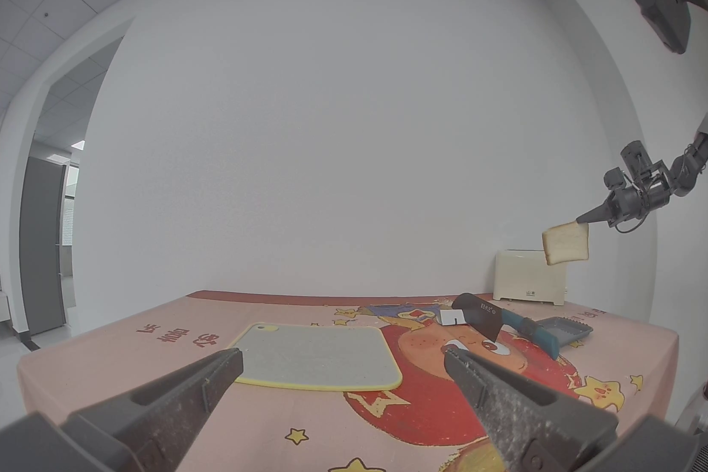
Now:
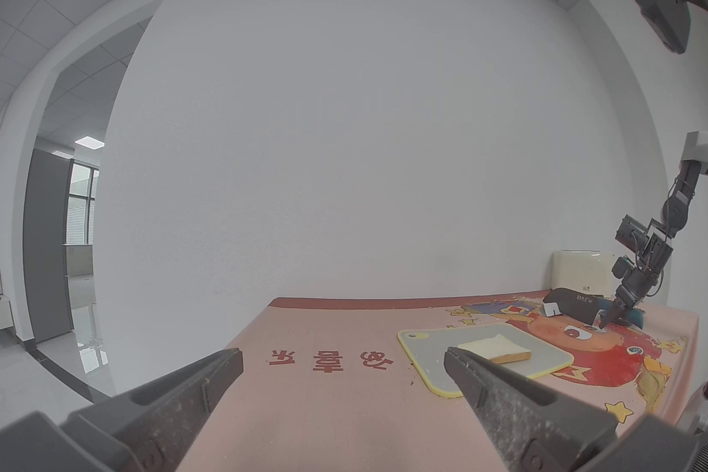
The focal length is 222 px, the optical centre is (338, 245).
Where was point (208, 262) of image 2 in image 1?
[151, 258]
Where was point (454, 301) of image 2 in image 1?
[360, 302]
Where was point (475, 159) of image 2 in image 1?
[395, 154]
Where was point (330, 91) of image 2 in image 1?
[250, 101]
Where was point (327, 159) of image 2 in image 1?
[242, 166]
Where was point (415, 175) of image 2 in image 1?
[324, 175]
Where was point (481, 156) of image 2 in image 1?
[402, 150]
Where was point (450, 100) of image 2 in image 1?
[371, 96]
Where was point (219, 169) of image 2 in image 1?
[159, 178]
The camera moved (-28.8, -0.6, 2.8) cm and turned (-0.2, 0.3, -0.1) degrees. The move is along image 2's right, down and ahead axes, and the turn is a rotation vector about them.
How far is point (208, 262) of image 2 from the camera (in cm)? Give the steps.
Same point in image 1: (151, 258)
Lens distortion: too large to triangulate
Depth ≈ 64.5 cm
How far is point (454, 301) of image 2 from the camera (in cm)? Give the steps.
Same point in image 1: (360, 302)
Lens distortion: too large to triangulate
Depth ≈ 61.1 cm
